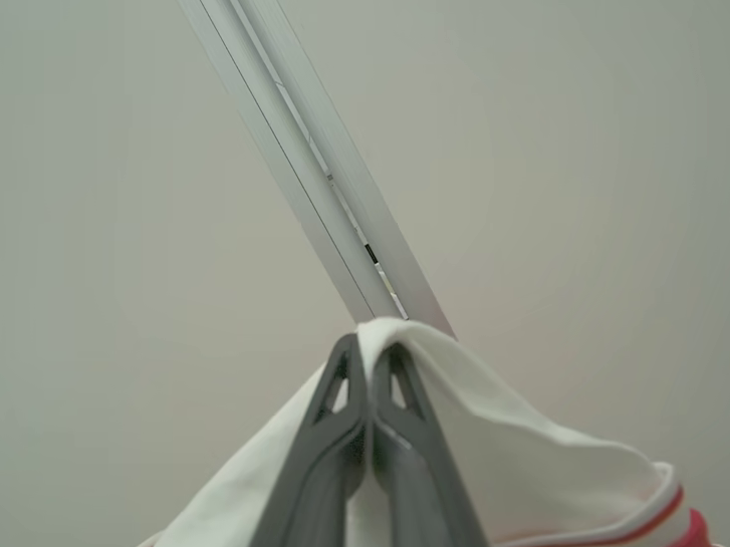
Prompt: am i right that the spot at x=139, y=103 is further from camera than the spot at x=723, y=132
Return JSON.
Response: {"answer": true}

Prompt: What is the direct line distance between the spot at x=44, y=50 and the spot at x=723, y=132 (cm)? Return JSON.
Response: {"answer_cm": 54.6}

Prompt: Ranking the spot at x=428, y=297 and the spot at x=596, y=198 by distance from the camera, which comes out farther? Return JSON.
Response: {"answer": "spot at x=428, y=297"}

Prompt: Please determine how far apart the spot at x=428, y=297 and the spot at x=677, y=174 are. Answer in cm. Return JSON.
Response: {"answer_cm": 19.1}

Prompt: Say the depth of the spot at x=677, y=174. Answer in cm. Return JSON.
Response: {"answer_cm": 32.1}

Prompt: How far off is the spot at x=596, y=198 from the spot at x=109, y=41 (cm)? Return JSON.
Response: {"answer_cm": 41.3}

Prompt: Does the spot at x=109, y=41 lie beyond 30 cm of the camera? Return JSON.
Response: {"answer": true}

